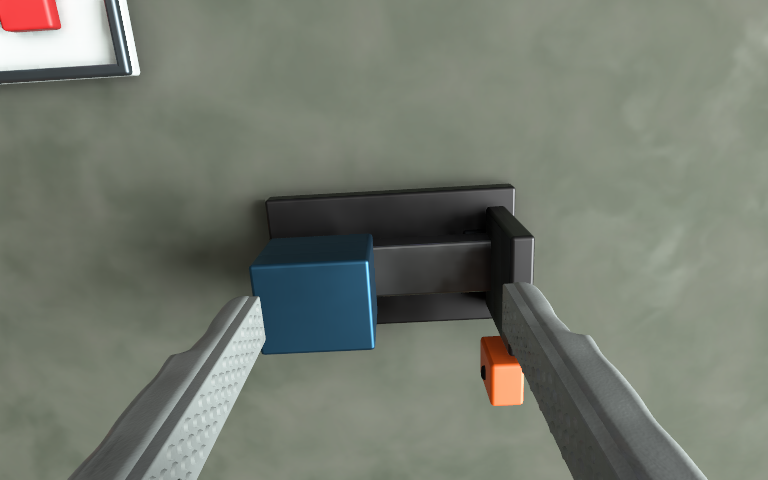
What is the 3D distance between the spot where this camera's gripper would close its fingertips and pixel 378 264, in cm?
10.0

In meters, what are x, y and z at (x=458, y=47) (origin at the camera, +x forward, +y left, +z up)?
(0.259, -0.039, 0.102)

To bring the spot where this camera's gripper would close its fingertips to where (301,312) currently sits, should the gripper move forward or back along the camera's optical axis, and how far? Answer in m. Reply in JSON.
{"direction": "forward", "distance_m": 0.060}

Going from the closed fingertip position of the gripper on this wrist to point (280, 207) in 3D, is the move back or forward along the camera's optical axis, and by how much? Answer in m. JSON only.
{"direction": "forward", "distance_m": 0.107}

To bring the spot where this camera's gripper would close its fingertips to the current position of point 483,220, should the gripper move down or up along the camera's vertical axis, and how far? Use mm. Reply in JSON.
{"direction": "up", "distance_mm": 35}

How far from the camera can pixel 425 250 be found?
0.864 ft

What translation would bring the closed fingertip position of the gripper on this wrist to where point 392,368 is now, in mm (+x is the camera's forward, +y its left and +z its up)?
(150, -6, -59)

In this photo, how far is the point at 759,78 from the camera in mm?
262

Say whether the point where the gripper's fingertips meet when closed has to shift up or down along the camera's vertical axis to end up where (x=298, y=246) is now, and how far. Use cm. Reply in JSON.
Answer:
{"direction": "up", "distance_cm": 2.1}

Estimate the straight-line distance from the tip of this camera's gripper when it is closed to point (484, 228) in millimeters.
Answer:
128

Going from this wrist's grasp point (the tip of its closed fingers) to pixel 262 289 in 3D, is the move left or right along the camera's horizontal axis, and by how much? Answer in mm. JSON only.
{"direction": "left", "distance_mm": 55}

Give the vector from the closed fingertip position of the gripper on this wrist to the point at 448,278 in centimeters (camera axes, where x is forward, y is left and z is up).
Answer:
(10.2, -3.6, 0.3)

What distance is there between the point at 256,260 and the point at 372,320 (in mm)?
61

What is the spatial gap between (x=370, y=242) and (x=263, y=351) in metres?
0.074

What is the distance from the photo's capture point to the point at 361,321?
22.8 cm

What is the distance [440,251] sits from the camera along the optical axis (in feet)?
0.864

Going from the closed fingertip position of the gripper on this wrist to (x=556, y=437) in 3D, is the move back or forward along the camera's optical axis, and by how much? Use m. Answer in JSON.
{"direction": "back", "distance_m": 0.054}

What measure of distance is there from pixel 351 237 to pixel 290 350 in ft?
0.210

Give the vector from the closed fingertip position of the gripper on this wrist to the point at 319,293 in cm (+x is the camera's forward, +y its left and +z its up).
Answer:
(5.7, 2.9, 0.0)

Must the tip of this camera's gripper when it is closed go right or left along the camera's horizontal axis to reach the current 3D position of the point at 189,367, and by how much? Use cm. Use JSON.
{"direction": "left", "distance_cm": 4.7}
